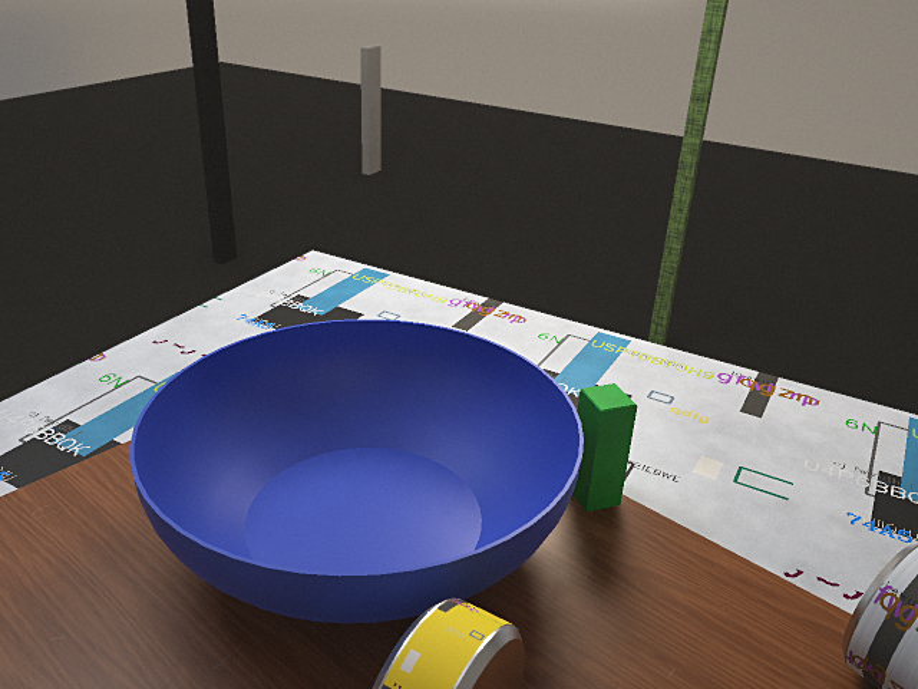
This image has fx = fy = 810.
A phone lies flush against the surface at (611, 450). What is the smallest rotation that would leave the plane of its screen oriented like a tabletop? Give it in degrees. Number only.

90

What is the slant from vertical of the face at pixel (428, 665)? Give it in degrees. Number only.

72

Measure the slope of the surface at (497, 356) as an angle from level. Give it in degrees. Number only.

86

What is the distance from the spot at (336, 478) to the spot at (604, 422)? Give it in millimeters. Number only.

174

